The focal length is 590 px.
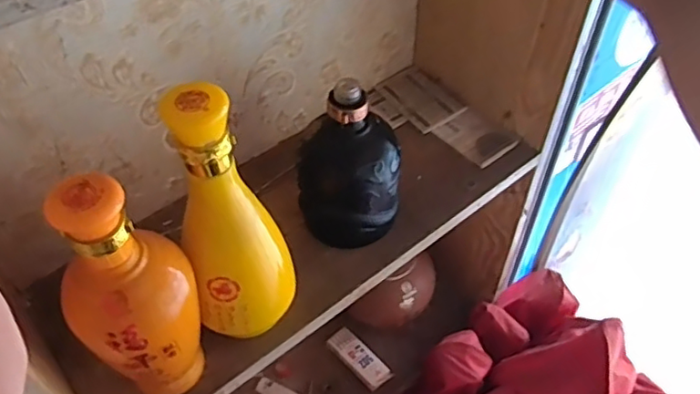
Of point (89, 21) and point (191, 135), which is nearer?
point (191, 135)

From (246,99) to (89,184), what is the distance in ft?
0.962

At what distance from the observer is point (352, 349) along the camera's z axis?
0.897 metres

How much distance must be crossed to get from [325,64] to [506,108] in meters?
0.220

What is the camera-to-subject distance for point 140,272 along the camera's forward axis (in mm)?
397

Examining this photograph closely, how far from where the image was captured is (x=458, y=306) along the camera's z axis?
0.937 meters

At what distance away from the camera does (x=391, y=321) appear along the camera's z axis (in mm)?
881

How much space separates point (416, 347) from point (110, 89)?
0.607m

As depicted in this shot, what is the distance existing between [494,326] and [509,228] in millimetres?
169

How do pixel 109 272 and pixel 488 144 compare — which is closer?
pixel 109 272

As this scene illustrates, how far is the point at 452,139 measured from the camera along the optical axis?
0.709 m

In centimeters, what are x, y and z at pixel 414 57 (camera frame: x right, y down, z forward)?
(8.5, -18.4, 78.4)

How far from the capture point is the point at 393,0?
0.713m

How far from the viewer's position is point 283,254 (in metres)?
0.508

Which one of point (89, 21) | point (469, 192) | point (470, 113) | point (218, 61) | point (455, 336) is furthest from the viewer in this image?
point (455, 336)

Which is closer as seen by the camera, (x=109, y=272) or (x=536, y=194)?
(x=109, y=272)

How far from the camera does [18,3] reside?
0.225 m

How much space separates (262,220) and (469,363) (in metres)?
0.504

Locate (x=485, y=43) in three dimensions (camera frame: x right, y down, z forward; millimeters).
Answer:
(155, -176, 677)

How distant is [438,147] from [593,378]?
15.26 inches

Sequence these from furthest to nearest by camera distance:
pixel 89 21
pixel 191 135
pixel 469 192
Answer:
pixel 469 192 > pixel 89 21 > pixel 191 135

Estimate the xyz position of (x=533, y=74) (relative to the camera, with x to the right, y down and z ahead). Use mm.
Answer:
(202, -135, 651)

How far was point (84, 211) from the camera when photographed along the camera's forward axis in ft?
1.135
